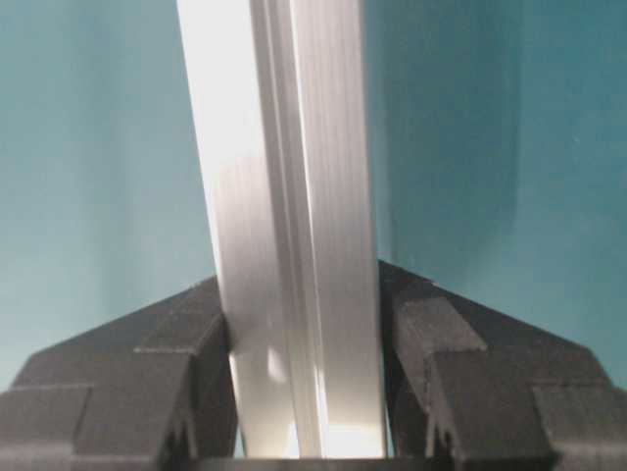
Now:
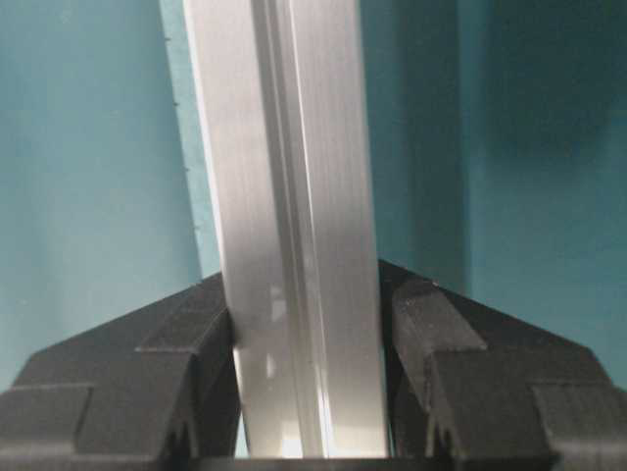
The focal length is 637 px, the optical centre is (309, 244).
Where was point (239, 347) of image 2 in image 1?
moved
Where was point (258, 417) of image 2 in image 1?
moved
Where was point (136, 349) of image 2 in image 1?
on the gripper
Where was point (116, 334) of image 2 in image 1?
on the gripper
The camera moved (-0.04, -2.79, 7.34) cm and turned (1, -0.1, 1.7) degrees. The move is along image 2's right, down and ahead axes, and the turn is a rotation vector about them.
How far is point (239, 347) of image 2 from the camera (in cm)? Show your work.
Same point in image 1: it moved, so can't triangulate
Depth ≈ 11.7 cm
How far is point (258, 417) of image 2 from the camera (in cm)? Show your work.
Same point in image 1: it moved, so can't triangulate
Depth ≈ 12.2 cm
